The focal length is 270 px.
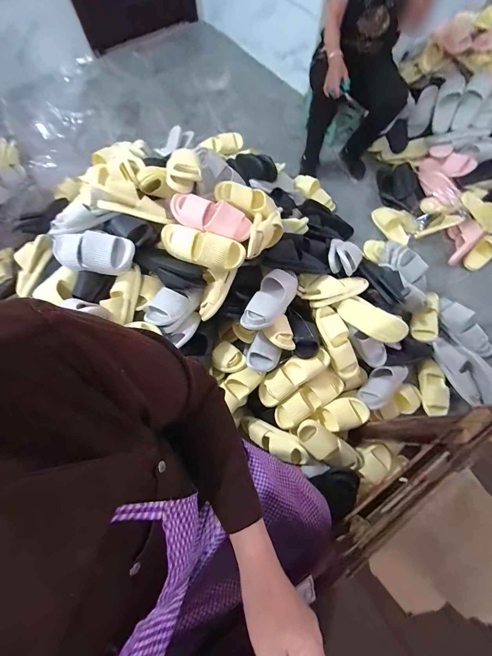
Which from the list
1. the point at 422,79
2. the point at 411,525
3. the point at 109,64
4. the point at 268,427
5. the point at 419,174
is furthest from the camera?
the point at 109,64

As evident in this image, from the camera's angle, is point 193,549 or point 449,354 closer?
point 193,549

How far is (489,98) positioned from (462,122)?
0.568ft

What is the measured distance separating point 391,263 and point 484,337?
1.748ft

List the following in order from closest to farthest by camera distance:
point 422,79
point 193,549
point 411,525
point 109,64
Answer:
point 193,549, point 411,525, point 422,79, point 109,64

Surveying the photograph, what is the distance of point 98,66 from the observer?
1812 mm

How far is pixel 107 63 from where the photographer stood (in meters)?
1.805

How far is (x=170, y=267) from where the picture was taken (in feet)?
2.977

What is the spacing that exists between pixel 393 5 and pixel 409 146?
0.609 meters

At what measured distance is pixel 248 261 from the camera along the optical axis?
102.8 cm

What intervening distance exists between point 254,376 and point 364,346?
46.9 centimetres

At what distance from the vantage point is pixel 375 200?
1529 millimetres

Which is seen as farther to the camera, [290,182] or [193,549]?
[290,182]

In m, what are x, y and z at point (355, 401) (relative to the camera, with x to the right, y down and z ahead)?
(0.396, 0.267, 0.969)

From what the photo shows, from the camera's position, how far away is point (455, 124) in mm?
1460

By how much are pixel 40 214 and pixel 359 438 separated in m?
1.863

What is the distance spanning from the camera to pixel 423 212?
135.1 centimetres

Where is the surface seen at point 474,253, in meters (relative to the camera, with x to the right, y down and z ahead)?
(1.184, -0.384, 1.380)

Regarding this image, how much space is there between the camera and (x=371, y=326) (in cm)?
101.9

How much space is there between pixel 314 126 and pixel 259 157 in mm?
485

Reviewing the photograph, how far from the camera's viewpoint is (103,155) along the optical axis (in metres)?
1.227

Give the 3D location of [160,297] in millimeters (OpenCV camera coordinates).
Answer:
(-287, -102, 899)

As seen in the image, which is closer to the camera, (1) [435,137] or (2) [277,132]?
(1) [435,137]
